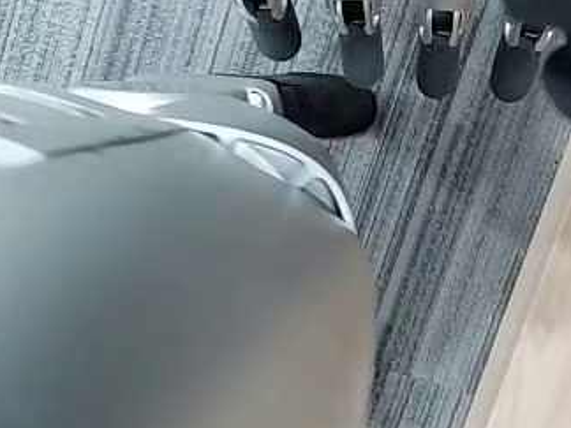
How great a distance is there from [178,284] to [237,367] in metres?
0.03

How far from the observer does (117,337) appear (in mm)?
130

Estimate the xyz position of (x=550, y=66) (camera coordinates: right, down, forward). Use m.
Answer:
(0.032, -0.018, 0.063)

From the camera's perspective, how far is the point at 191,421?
4.97 inches

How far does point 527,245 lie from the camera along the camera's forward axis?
60.6cm

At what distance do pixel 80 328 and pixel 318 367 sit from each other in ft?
0.20

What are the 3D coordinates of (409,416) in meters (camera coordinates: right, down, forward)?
(0.149, 0.243, 0.645)

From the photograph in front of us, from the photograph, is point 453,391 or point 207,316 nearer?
point 207,316

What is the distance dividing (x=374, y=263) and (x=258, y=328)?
49.1cm

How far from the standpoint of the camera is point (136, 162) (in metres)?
0.17

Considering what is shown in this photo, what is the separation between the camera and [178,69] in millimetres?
624

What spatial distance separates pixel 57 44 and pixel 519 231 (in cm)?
53.3

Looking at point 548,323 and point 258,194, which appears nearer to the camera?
point 258,194

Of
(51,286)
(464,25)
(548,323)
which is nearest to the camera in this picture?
(51,286)

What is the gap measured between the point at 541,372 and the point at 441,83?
0.48 meters

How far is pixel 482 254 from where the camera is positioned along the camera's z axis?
61.4cm

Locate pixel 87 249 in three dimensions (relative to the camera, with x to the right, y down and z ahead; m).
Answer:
(-0.044, 0.008, 0.142)

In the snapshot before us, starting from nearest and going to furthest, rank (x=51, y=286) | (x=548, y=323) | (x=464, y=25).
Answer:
(x=51, y=286)
(x=464, y=25)
(x=548, y=323)

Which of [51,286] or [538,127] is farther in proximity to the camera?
[538,127]

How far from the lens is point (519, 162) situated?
0.60 metres

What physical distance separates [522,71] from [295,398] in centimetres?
11.5

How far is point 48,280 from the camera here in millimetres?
132

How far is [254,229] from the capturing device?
17.3 cm
